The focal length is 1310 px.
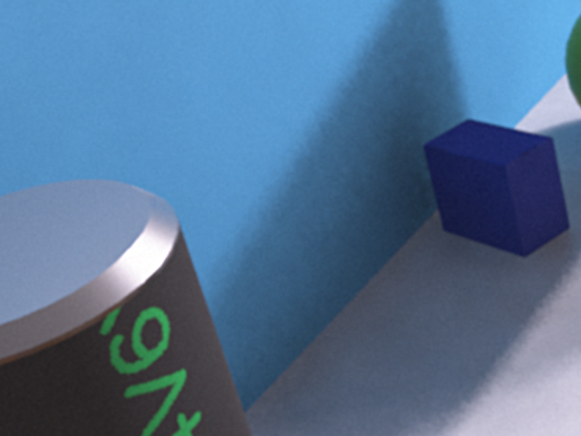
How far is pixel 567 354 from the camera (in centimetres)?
38.0

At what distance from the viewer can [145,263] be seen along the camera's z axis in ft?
0.75

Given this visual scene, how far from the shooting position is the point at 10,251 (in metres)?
0.24

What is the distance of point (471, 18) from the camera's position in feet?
1.63

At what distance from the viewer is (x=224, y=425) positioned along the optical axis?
9.69 inches

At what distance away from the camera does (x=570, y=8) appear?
1.860 feet

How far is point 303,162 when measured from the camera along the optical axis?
0.41 m

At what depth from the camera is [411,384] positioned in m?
0.39

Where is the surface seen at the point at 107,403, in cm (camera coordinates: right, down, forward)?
(-3.1, 3.2, 22.3)
